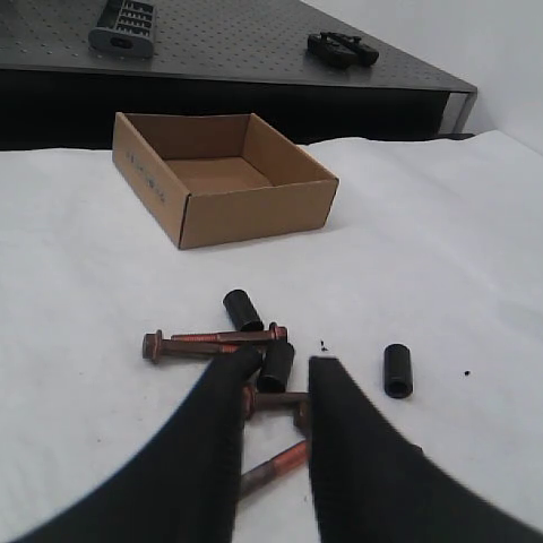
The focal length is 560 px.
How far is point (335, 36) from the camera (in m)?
0.848
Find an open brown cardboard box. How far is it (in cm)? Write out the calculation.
Position in the image: (259, 209)
Edges: (126, 180), (339, 184)
Size in the image = √((339 - 126)² + (184 - 180)²) = 213 px
True size ≈ 18.5 cm
Distance from the camera = focal length · true size / size in the image = 560 · 18.5 / 213 = 48.6 cm
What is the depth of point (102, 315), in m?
0.354
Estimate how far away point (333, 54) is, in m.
0.789
